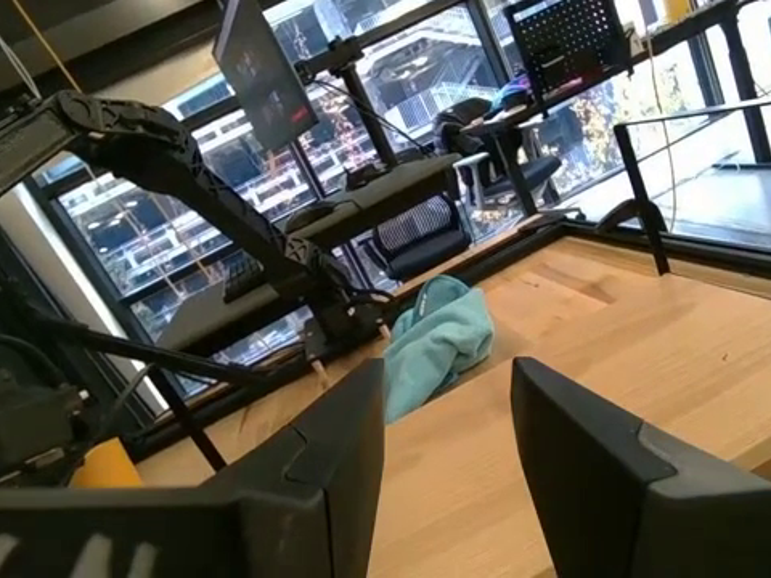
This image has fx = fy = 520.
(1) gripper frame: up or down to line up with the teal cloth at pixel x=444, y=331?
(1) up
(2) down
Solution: 2
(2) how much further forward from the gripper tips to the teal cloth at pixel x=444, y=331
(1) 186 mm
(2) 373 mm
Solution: 2
